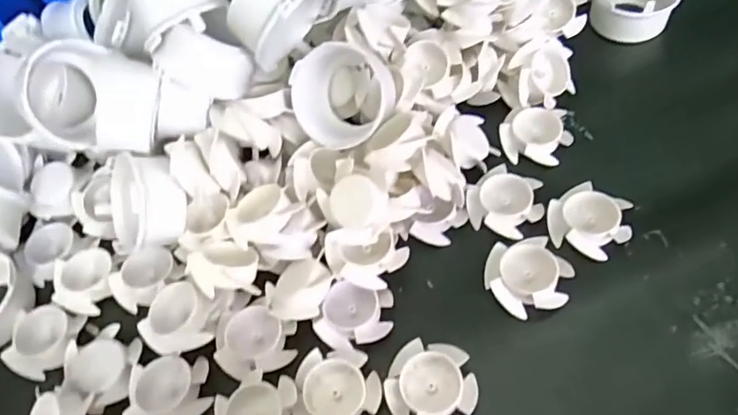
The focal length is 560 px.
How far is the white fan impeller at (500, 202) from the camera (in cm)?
30.2
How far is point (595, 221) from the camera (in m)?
0.28
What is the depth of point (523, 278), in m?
0.27
